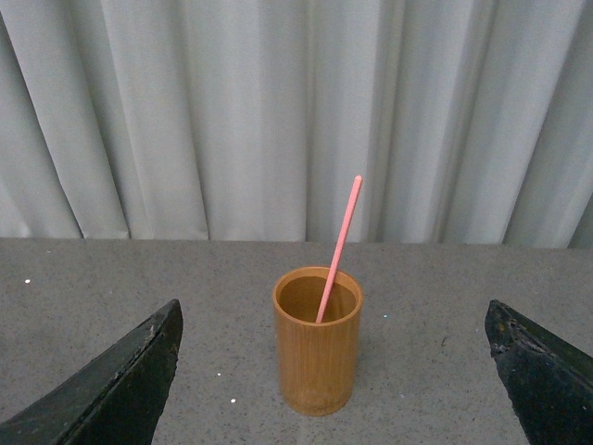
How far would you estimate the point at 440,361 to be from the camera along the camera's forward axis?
0.429m

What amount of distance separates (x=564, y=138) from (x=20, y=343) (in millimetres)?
840

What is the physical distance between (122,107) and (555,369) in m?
0.574

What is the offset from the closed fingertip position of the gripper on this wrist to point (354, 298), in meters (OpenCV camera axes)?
(0.046, 0.045, 0.243)

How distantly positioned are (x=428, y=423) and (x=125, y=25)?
0.577 metres

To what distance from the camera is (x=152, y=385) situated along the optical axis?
0.082 metres

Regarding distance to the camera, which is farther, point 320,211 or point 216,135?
point 320,211

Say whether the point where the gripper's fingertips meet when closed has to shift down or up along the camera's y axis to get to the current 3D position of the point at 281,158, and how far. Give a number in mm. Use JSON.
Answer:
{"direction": "up", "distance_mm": 129}

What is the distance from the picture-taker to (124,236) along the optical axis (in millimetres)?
658

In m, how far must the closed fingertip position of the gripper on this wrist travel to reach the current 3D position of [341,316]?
0.287

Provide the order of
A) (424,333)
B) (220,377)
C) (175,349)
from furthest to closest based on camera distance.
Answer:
(424,333) > (220,377) > (175,349)

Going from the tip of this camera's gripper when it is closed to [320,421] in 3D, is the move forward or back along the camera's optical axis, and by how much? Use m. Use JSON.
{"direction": "forward", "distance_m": 0.266}

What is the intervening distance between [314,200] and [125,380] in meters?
0.587

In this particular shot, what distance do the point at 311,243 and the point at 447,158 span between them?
262mm

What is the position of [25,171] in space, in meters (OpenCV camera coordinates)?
(-0.434, -0.088, 0.584)

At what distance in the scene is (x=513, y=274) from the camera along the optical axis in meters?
0.570

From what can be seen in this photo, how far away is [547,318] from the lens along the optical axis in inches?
19.30

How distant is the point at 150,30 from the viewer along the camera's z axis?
0.471 m

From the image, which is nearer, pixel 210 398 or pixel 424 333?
pixel 210 398

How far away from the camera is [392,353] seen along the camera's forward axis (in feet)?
1.440

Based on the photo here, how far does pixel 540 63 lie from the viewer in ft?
1.697

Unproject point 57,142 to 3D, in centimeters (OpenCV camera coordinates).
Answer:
(-35.4, -12.6, 54.1)

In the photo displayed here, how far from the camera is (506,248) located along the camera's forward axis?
63.3cm

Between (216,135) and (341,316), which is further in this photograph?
(216,135)

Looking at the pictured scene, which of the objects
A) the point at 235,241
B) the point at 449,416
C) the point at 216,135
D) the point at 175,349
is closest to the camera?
the point at 175,349

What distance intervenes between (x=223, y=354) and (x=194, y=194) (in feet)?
0.918

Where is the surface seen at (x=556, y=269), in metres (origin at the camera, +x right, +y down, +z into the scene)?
(0.415, 0.068, 0.584)
